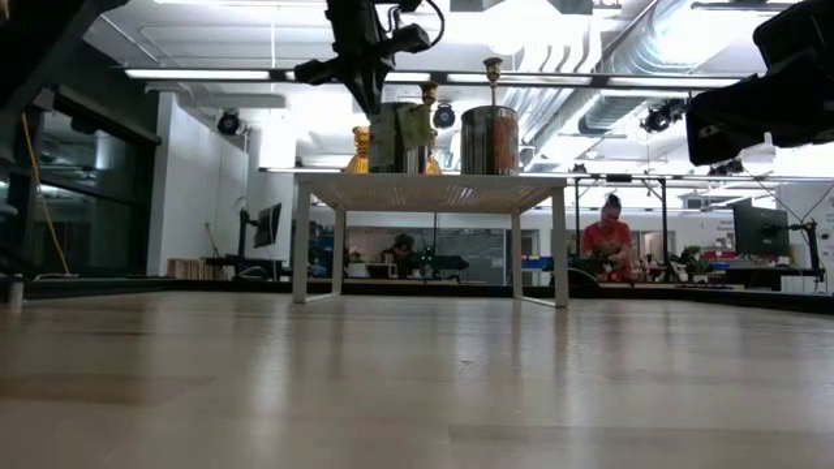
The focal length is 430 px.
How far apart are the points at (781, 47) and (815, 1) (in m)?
0.037
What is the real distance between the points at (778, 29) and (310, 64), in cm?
49.0
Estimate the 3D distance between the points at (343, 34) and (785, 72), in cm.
45.1
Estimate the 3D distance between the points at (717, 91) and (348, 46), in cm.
40.5
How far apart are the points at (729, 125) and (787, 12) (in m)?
0.106
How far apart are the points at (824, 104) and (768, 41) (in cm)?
9.4
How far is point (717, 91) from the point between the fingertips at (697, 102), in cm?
1.4
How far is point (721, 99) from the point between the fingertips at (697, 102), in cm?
1.5
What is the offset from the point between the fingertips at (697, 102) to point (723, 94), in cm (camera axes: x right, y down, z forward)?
1.6, -0.4, -0.6
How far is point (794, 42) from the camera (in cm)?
35.1
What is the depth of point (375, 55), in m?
0.550
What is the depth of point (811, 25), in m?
0.336
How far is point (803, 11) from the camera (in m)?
0.337
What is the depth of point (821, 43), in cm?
33.4
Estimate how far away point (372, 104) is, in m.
0.561
